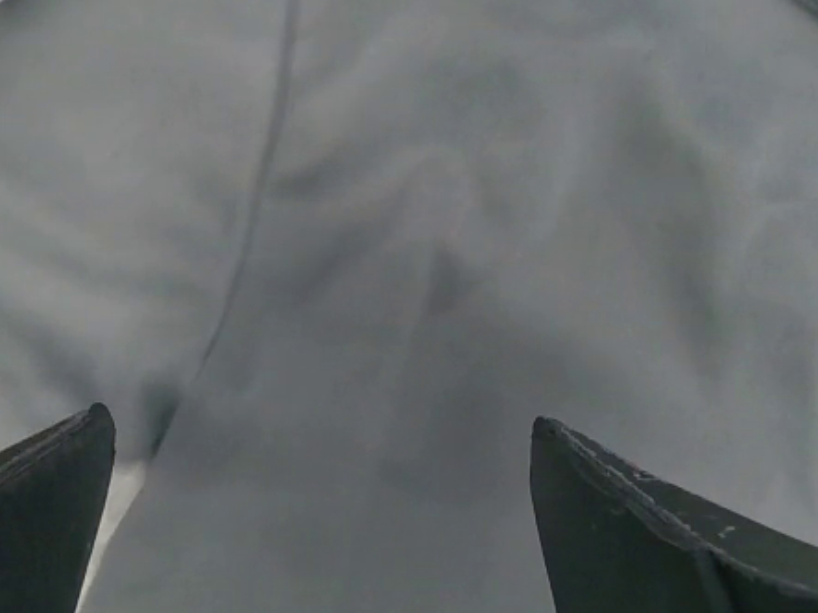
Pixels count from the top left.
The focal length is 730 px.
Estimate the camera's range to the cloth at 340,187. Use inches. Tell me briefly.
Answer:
It's 8.7 inches away.
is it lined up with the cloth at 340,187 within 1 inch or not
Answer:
Yes.
